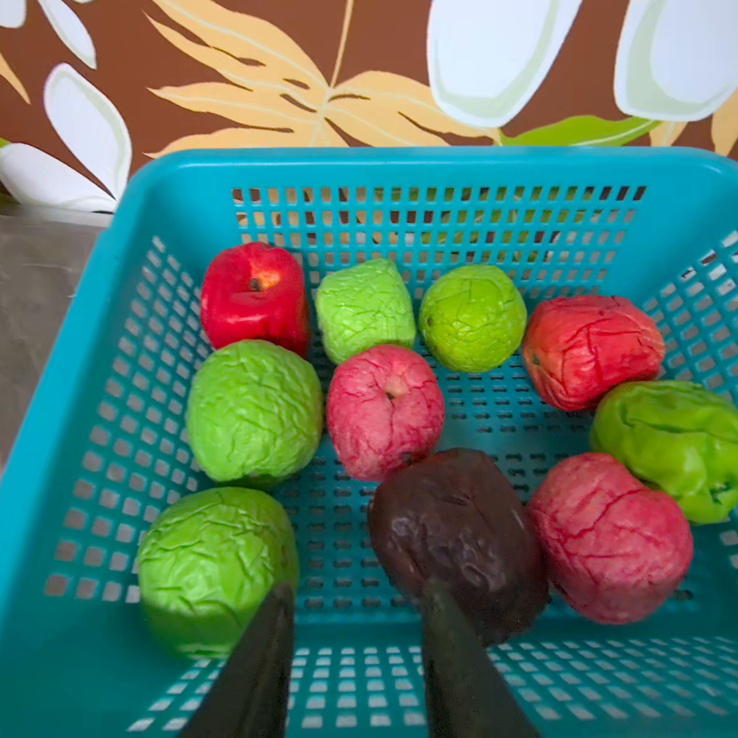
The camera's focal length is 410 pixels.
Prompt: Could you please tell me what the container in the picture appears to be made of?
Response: It appears to be made of plastic.

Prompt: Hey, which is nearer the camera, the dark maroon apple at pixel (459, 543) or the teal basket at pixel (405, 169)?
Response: the dark maroon apple

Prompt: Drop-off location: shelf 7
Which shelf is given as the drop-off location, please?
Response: The drop-off location is shelf 7.

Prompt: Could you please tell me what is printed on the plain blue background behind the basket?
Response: It's actually brown, with leaves and petals.

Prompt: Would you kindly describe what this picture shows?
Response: A teal basket with perforated sides holds several wrinkled, fruit-like objects in green, red, pink and dark brown, with a floral-patterned surface behind it and dark gripper fingers in front.

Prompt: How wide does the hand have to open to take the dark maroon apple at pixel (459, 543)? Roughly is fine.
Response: 0.07 metres

